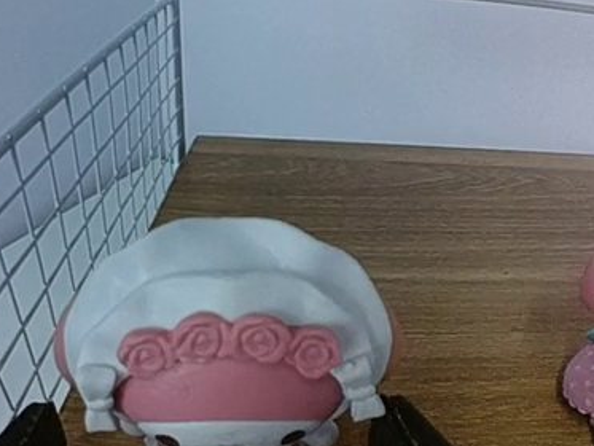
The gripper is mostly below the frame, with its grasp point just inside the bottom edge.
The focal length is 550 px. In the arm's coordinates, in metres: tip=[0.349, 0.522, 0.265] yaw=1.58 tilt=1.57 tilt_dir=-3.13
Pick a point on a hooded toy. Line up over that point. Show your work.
Hooded toy: at (228, 327)
Going straight down, the gripper lands at: (215, 431)
Error right in the picture: about 0.003 m
Error up in the picture: about -0.008 m (measured parallel to the ground, though from here the point appears above the landing spot)
Picture right, in the arm's axes = (cos(yaw), sin(yaw)) = (cos(1.58), sin(1.58)) = (-0.009, 1.000)
Picture up, in the arm's axes = (-sin(yaw), cos(yaw)) = (-1.000, -0.009)
Move = error right * picture right + error up * picture up = 0.003 * (-0.009, 1.000) + (-0.008) * (-1.000, -0.009) = (0.008, 0.003) m
Target = tip + move = (0.349, 0.522) + (0.008, 0.003) = (0.357, 0.525) m
Distance to move = sqrt(0.008^2 + 0.003^2) = 0.009 m
Lined up to begin with (within 0.02 m)? 0.009 < 0.02, so yes
